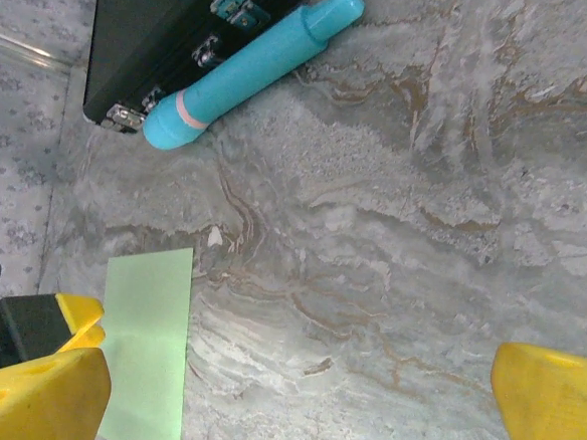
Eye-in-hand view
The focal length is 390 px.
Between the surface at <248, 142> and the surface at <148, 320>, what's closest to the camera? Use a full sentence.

In this photo, of the surface at <248, 142> and the surface at <148, 320>, the one closer to the camera is the surface at <248, 142>.

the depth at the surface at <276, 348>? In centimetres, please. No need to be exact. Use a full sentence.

The range from the camera to the surface at <276, 348> is 27cm.

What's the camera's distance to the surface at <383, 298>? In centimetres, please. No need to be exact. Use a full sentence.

The surface at <383, 298> has a depth from the camera of 22cm.

